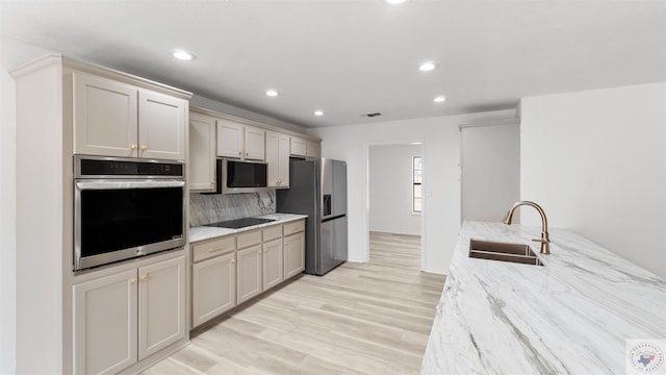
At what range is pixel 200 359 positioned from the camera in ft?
7.52

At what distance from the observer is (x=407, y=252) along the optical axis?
228 inches

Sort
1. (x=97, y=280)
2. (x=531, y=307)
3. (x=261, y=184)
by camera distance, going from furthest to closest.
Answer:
(x=261, y=184), (x=97, y=280), (x=531, y=307)

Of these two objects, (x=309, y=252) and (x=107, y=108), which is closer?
(x=107, y=108)

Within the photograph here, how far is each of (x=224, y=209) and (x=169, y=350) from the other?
1.68 meters

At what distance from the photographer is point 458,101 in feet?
11.6

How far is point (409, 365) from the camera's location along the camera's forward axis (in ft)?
7.26

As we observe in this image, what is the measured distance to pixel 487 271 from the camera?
146 cm

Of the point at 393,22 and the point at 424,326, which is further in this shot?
the point at 424,326

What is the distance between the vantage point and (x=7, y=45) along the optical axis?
190cm

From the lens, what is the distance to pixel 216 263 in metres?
2.83

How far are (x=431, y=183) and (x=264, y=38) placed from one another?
11.0 feet

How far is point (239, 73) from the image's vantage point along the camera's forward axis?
259 cm

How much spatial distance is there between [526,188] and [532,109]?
3.00ft

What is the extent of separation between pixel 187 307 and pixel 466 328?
2.39m

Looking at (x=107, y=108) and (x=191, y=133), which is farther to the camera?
(x=191, y=133)

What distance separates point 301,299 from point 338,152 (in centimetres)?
268

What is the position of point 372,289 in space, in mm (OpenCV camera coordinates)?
(525, 1366, 3814)

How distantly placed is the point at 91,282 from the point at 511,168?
422 centimetres

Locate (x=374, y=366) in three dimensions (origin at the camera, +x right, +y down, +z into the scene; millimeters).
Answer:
(320, 1390, 2207)

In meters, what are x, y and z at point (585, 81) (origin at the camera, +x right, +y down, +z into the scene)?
(2.50, -1.05, 2.81)

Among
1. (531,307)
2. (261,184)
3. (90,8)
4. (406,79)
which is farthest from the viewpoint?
(261,184)

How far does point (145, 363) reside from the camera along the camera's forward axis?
2.16m
